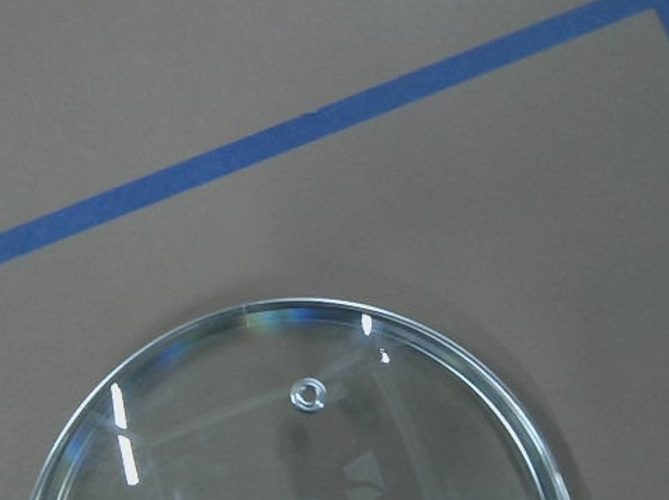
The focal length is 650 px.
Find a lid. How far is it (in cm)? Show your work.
Location: (314, 451)
Edge pixels: (51, 453), (549, 453)
Size in the image = 549 - 51 = 498 px
Physical size ≈ 16.6 cm
Distance = focal length · physical size / size in the image = 650 · 16.6 / 498 = 21.7 cm
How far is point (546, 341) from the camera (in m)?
0.223
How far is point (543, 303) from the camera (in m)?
0.224
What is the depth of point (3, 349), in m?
0.219
